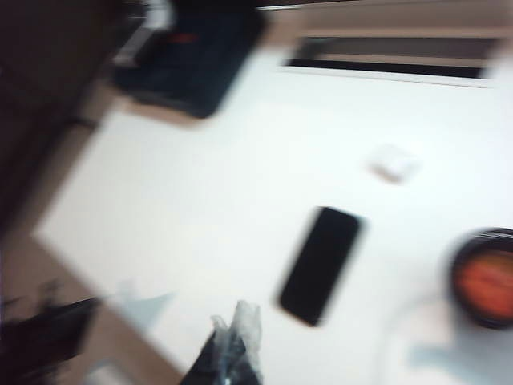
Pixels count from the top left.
fingers to the phone at (323, 256) how far about 44.1 centimetres
